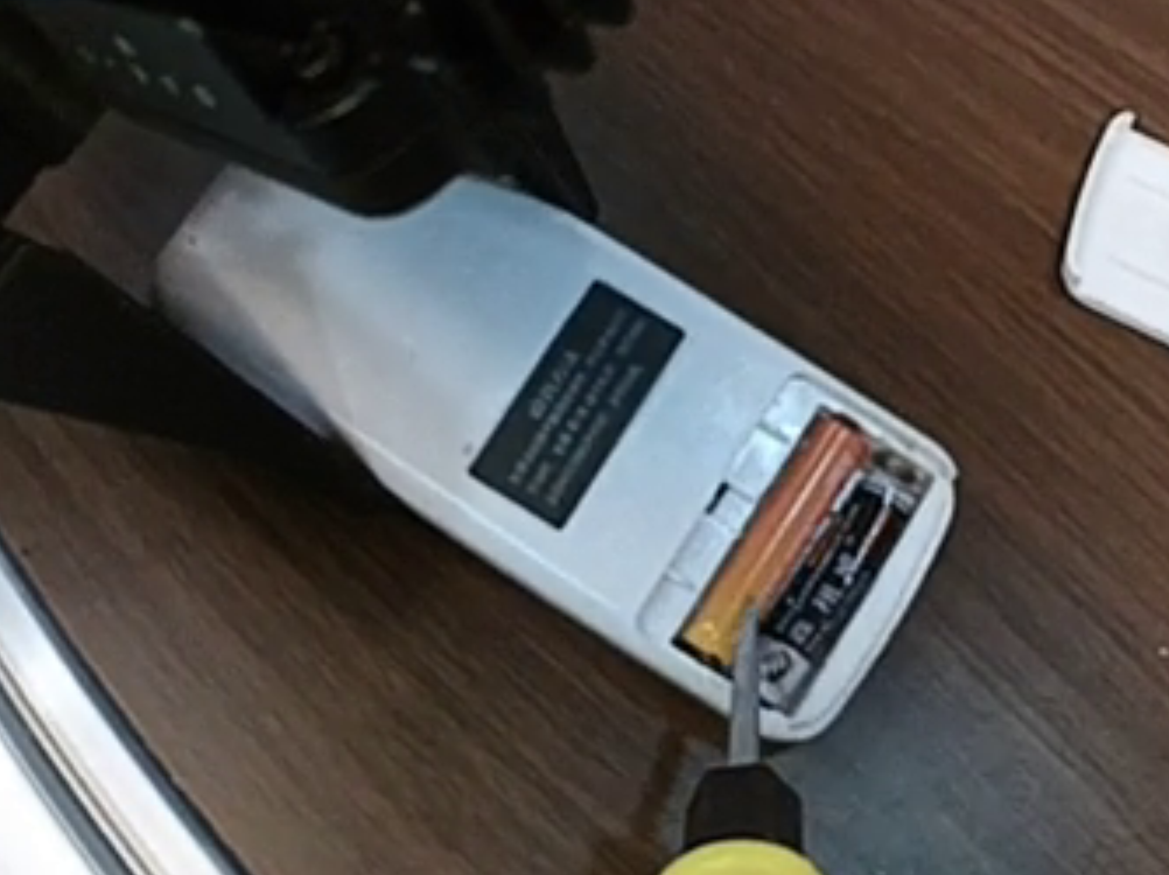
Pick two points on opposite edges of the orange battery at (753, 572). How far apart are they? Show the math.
Actual size ≈ 4.3 cm
Endpoints: (700, 653), (851, 426)
Size in pixels = √((851 - 700)² + (653 - 426)²) = 273 px
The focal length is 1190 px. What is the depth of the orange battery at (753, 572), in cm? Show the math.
Depth = focal length × actual size / size in pixels = 1190 × 4.3 / 273 = 18.7 cm
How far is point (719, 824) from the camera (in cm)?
12.0
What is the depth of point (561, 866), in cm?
18.1
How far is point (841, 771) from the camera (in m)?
0.190
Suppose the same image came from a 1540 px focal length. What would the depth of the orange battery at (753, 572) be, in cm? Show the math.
Depth = focal length × actual size / size in pixels = 1540 × 4.3 / 273 = 24.3 cm
